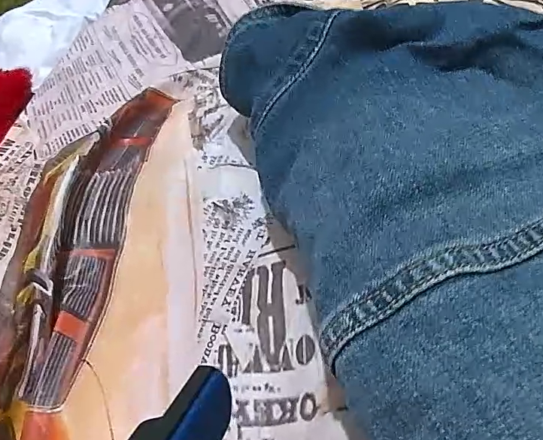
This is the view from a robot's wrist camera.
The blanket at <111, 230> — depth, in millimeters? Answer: 306
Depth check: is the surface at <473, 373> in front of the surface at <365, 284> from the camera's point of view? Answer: yes
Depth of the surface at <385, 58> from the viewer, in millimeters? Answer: 210
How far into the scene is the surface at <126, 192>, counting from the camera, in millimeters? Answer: 317
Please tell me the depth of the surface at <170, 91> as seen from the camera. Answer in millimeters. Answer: 368
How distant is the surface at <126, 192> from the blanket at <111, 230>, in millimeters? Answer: 29
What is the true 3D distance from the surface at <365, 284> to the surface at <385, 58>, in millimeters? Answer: 118
